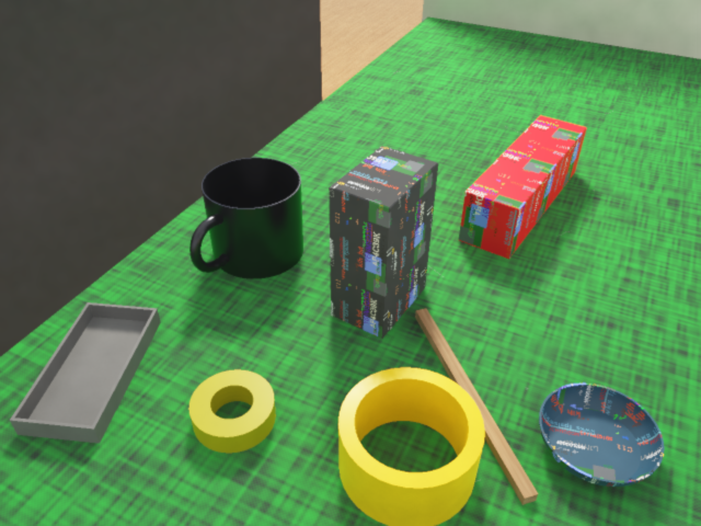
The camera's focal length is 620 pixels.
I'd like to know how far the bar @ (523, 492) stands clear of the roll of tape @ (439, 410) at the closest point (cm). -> 1.5 cm
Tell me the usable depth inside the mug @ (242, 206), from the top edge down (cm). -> 7.5 cm
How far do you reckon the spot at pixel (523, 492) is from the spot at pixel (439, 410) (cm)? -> 7.7 cm
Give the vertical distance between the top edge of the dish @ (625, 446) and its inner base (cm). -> 1.7 cm
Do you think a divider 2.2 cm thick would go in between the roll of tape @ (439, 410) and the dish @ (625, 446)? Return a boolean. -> True
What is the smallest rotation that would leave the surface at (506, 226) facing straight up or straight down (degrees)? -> 90 degrees
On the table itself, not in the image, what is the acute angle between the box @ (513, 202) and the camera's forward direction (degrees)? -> 33 degrees
